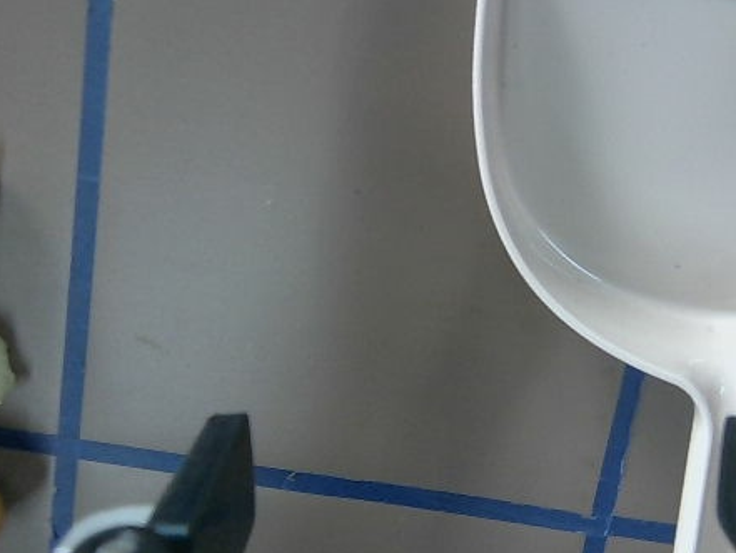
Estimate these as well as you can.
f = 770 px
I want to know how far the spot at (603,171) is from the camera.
roughly 0.300 m
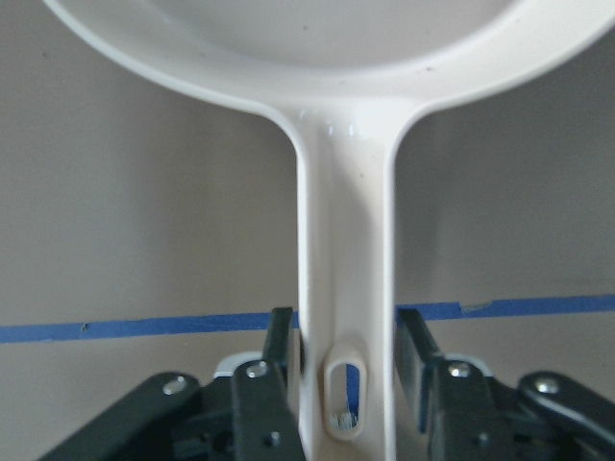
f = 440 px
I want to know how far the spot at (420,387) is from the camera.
roughly 0.112 m
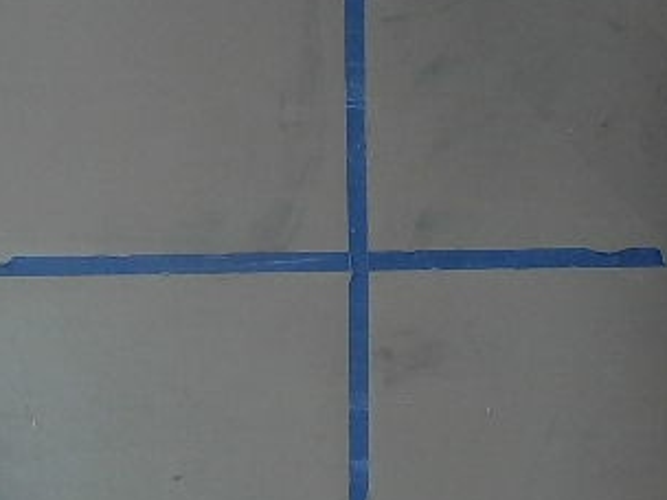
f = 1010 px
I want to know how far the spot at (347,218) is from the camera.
roughly 0.509 m
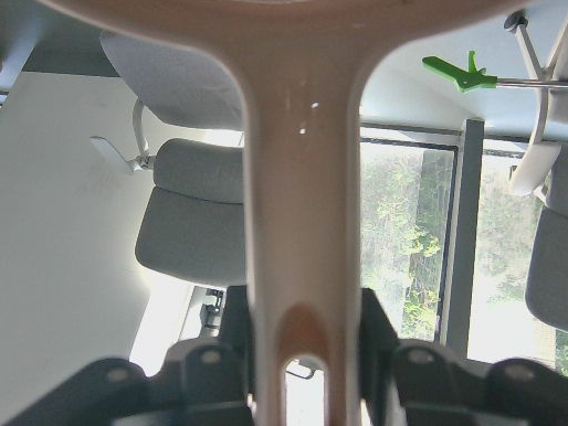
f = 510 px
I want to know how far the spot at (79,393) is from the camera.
roughly 0.093 m
